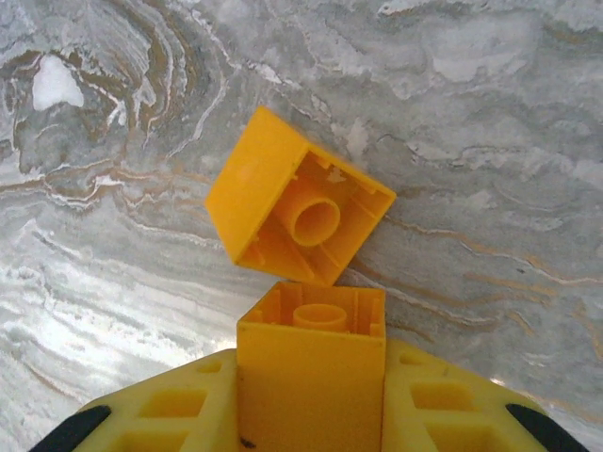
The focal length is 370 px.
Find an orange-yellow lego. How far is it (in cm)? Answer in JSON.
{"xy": [294, 211], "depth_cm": 8.4}
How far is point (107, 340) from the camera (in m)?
0.13
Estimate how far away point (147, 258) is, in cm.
12.4
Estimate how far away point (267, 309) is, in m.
0.09
